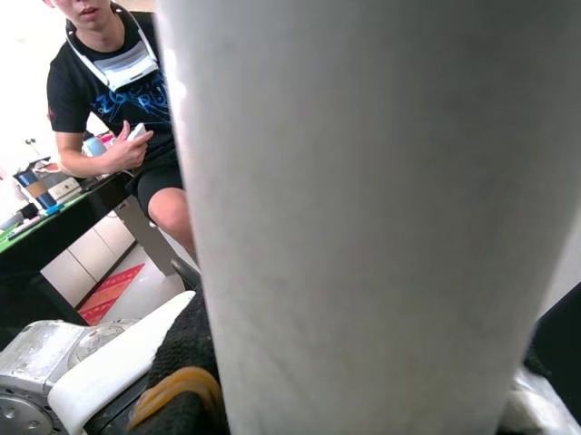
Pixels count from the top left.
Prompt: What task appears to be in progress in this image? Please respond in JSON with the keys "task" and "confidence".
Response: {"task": "unclear; a large grey object is held or positioned directly in front of the camera", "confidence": "low"}

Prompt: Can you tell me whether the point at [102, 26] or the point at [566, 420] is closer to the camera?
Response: the point at [566, 420]

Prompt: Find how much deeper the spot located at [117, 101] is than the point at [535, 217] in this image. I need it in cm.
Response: approximately 96.0 centimeters

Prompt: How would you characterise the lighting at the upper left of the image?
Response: Very bright and overexposed.

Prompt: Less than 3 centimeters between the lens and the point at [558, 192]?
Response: no

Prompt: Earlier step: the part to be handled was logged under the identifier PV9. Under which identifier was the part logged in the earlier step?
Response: PV9

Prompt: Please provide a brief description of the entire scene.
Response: A large, smooth grey surface fills much of the view and blocks the middle of the scene. To the left, a person in a black T-shirt with a blue design and dark shorts is beside a cluttered table, with a red patterned mat on the floor beyond. Metallic and white mechanical parts, along with black material and an orange-brown band, appear at the lower left.

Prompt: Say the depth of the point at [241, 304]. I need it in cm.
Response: approximately 5.9 centimeters

